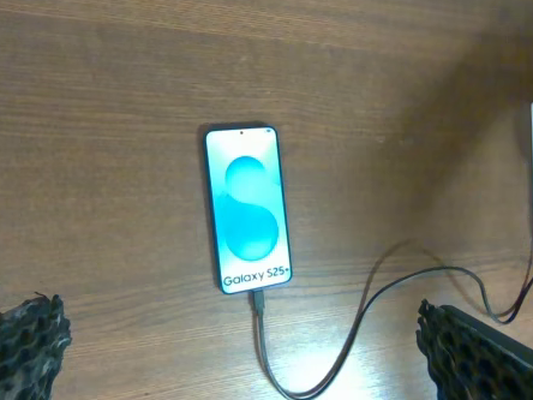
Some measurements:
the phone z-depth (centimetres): 38.2
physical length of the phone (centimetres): 15.7
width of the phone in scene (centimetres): 7.4
